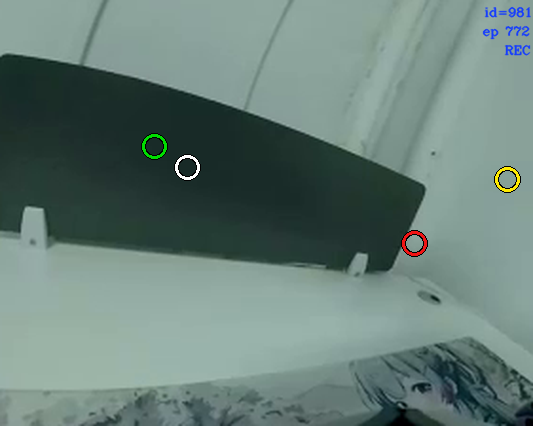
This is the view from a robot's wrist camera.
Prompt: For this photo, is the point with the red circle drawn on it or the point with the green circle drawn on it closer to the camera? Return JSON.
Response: {"answer": "point with the green circle drawn on it"}

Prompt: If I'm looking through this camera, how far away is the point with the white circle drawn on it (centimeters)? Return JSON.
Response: {"answer_cm": 47.2}

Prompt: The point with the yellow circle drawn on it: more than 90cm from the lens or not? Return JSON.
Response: {"answer": false}

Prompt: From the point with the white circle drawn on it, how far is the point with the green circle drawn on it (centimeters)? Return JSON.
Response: {"answer_cm": 5.6}

